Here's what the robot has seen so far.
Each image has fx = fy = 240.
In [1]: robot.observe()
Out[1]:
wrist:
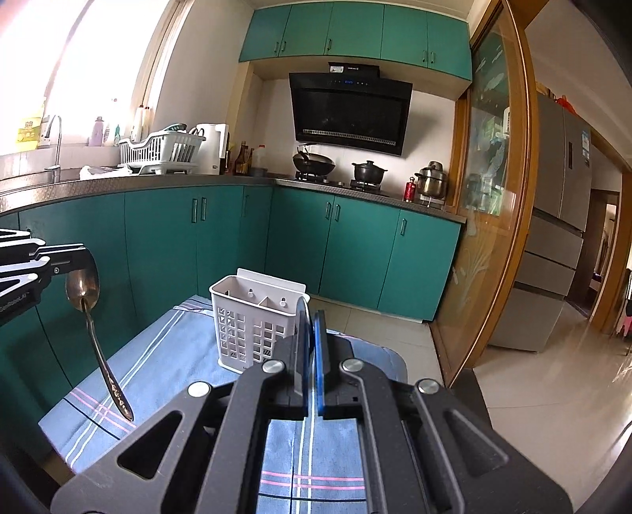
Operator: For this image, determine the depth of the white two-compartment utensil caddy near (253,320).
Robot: 0.34 meters
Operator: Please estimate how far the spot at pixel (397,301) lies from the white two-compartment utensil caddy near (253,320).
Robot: 1.40 meters
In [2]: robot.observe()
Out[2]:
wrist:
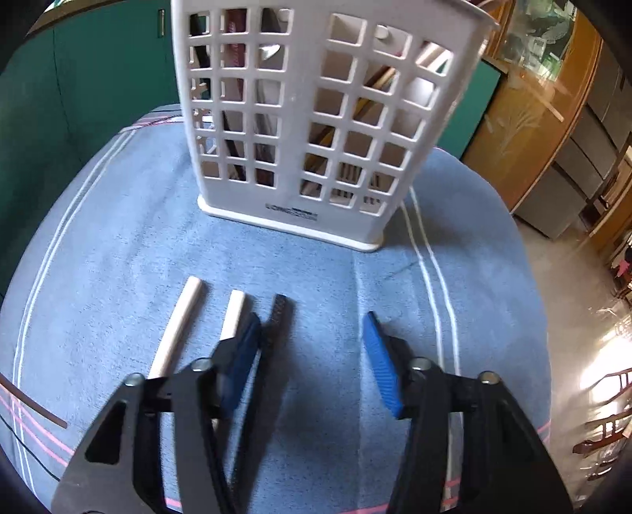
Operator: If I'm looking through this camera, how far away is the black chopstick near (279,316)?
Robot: 0.13 meters
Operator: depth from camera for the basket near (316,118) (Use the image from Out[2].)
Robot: 0.10 meters
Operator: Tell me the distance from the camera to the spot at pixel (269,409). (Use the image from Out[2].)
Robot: 0.10 meters
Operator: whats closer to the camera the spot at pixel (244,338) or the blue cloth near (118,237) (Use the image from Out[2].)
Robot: The spot at pixel (244,338)
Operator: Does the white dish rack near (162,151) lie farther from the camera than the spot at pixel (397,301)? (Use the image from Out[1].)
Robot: No
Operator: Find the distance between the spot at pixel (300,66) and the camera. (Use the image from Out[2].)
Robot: 0.08 meters
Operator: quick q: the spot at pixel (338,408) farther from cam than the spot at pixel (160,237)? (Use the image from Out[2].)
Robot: No
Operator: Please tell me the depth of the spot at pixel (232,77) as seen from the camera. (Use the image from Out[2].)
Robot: 0.08 meters
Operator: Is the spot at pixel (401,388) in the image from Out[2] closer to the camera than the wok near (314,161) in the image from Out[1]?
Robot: Yes
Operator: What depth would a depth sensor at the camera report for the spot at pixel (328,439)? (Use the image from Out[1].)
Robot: 0.28 meters
